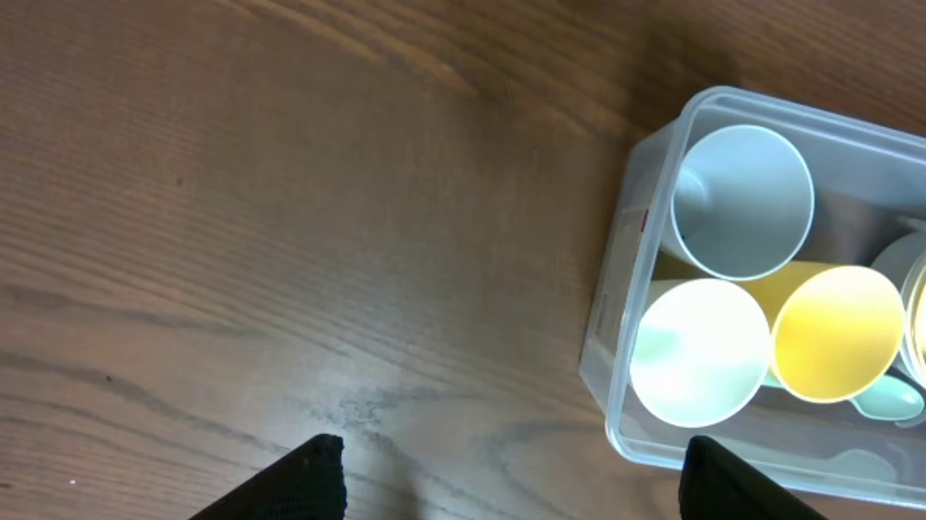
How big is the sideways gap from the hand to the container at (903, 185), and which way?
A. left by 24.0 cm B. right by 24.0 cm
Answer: B
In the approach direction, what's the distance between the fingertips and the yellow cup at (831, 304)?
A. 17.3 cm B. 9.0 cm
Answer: A
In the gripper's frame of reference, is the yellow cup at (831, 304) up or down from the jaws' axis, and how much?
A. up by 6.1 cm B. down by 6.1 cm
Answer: B
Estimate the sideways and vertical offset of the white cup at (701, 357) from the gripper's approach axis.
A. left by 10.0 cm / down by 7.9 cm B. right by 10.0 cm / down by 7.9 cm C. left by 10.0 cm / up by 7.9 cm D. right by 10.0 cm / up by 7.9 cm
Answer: B
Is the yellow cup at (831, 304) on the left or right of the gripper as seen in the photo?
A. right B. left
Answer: A
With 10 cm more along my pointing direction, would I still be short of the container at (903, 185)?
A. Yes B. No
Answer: A
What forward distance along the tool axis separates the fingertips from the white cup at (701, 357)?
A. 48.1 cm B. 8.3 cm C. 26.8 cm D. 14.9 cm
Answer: D
